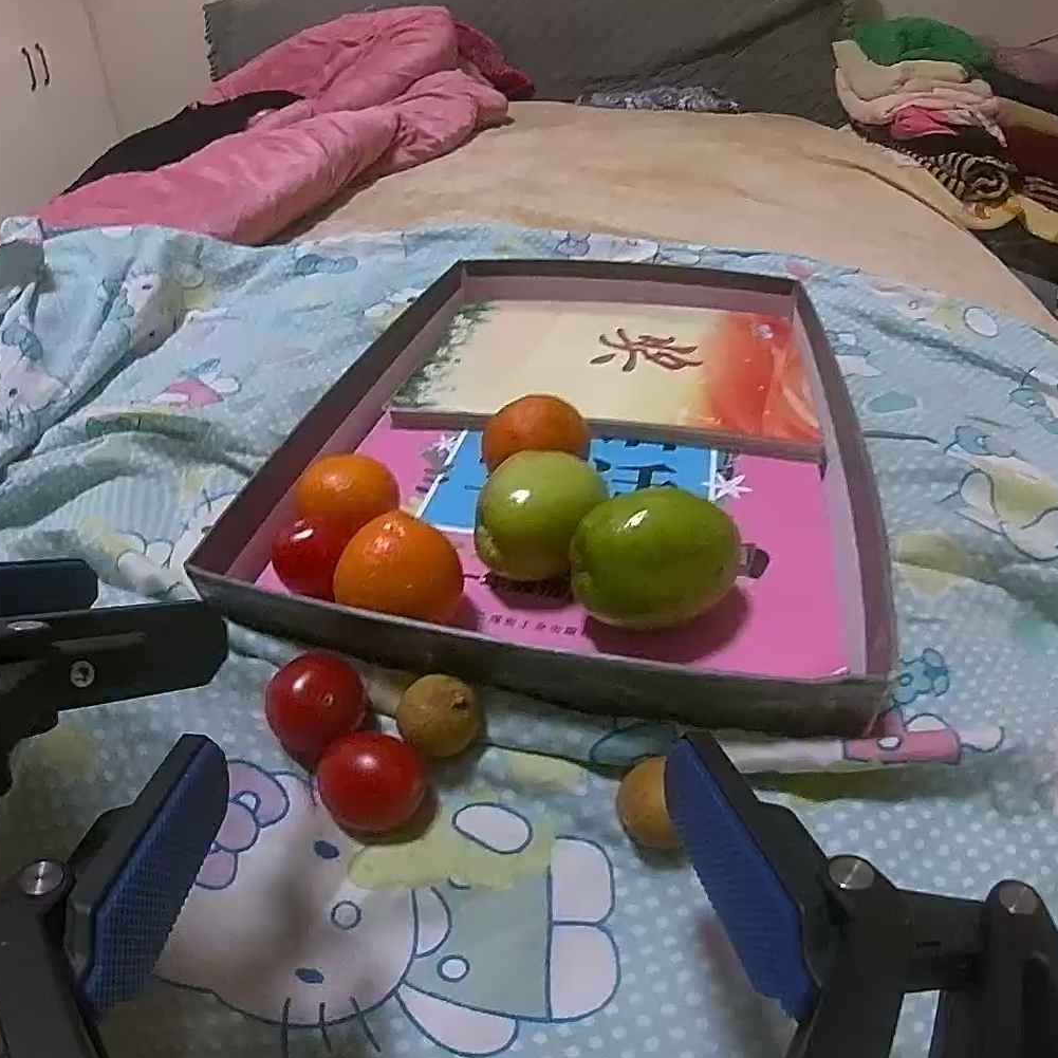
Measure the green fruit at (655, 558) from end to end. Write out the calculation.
Physical size ≈ 4.0 cm
Edges: (653, 488), (657, 628)
Apparent size = √((657 − 653)² + (628 − 488)²) = 140 px
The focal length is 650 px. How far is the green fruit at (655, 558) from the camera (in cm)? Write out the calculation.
Depth = focal length × physical size / apparent size = 650 × 4.0 / 140 = 18.6 cm
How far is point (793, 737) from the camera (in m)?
0.155
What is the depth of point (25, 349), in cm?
36.5
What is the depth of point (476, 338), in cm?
34.8
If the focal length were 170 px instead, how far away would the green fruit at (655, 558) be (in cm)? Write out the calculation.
Depth = focal length × physical size / apparent size = 170 × 4.0 / 140 = 4.9 cm
